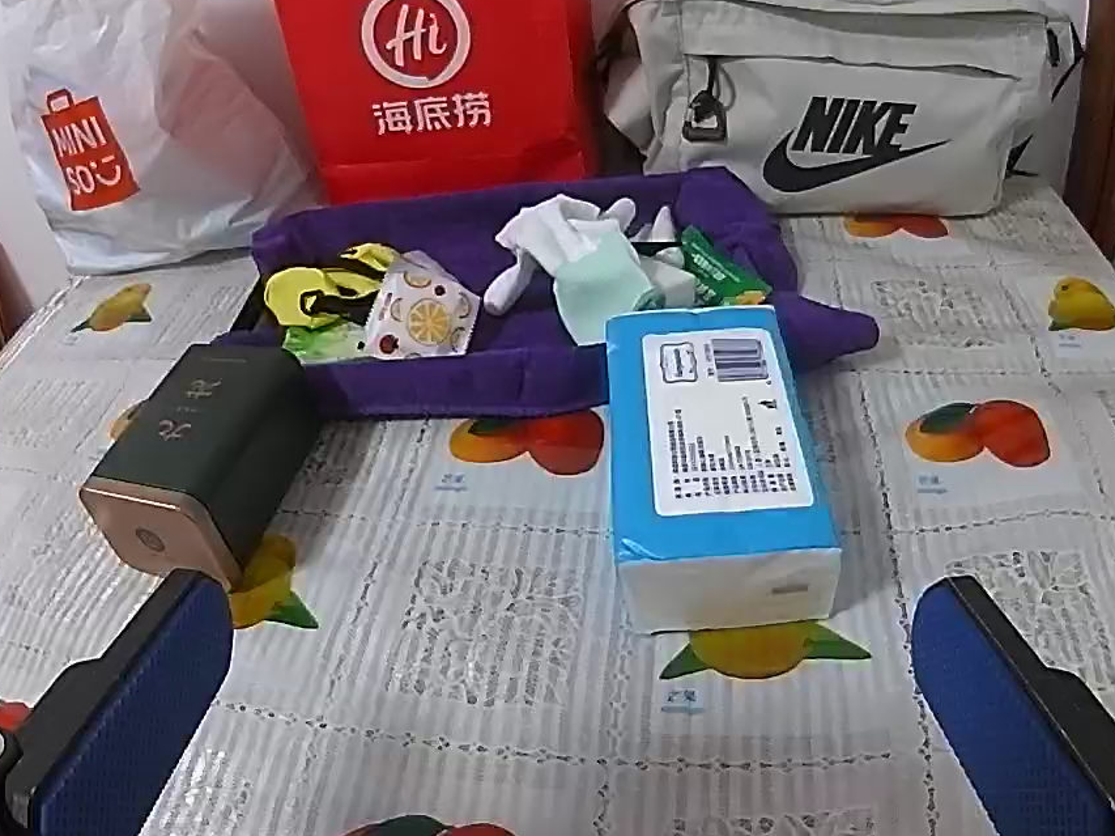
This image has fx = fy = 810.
Of the left or right border of the picture, which does the blue tissue pack sit away from?
left
In a Cartesian frame with y pointing up over the image, would subtracting the y of the green packet located at (720, 280) from the y of the blue tissue pack give a positive or negative number?
negative
When grasped by the same hand, would the blue tissue pack stick out less far from the fingers than the beige Nike bag located at (835, 92)?
yes
Suppose the picture is rotated 270 degrees counterclockwise. Is the beige Nike bag located at (835, 92) then in the top or bottom half?
bottom
Before grasping, the arm should get the beige Nike bag located at (835, 92) into the image centre. Should the camera yaw right or left?
right
Using top-left origin pixel coordinates, which of the blue tissue pack or the green packet located at (720, 280) has the minimum vertical coordinate?
the green packet
